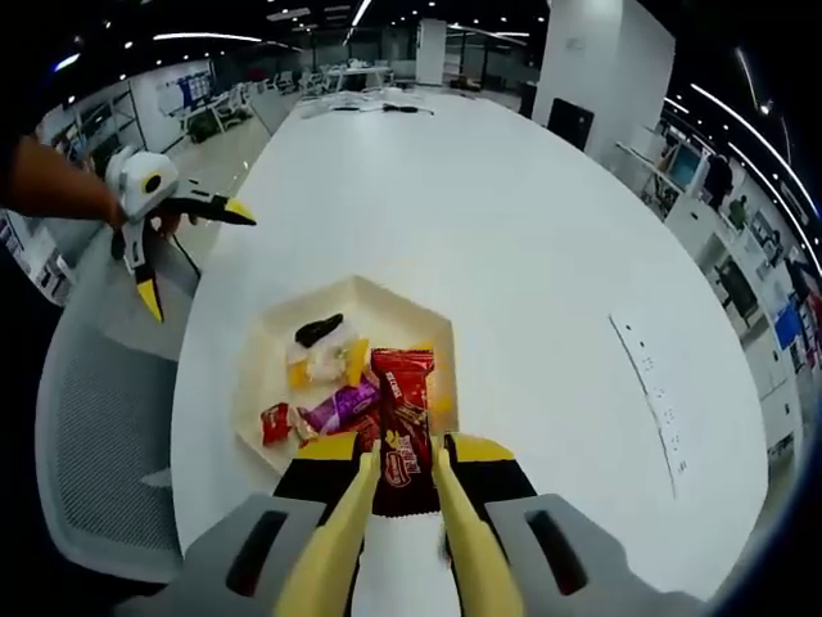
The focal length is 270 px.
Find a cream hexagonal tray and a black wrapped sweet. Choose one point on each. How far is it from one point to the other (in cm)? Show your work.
Cream hexagonal tray: pixel (257, 374), depth ≈ 23.2 cm
Black wrapped sweet: pixel (319, 330), depth ≈ 25.3 cm
Offset in the image plane ≈ 7.4 cm
Depth offset = 25.3 − 23.2 = 2.1 cm
Distance = √(offset in the image plane² + depth offset²) = √(7.4² + 2.1²) = 7.7 cm
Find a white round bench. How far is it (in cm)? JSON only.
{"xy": [515, 257], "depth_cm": 36.6}
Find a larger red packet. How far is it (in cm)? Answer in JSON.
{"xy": [403, 374], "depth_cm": 15.1}
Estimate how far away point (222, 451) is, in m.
0.197
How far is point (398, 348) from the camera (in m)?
0.268
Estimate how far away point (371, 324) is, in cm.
28.2
